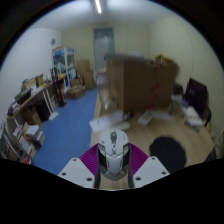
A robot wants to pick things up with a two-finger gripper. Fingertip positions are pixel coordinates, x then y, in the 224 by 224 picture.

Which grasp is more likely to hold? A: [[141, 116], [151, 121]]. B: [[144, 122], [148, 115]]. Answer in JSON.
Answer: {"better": "A", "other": "too_narrow"}

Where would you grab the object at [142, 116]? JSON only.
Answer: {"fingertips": [[140, 115], [152, 121]]}

